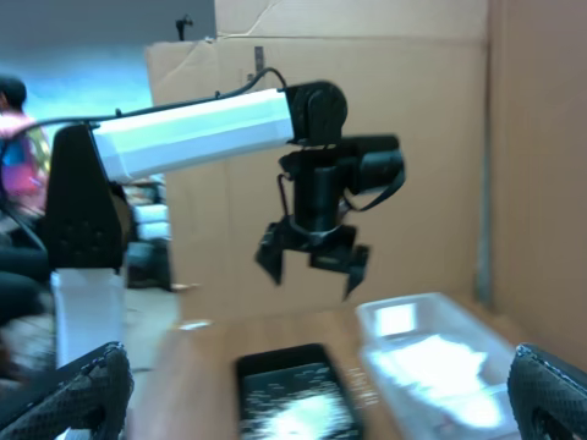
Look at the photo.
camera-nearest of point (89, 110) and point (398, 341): point (398, 341)
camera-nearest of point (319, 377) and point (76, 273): point (76, 273)
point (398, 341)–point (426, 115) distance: 0.530 m
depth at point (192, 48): 0.839 m
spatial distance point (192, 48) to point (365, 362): 0.749 m
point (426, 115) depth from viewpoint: 0.931 m
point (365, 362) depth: 0.822 m
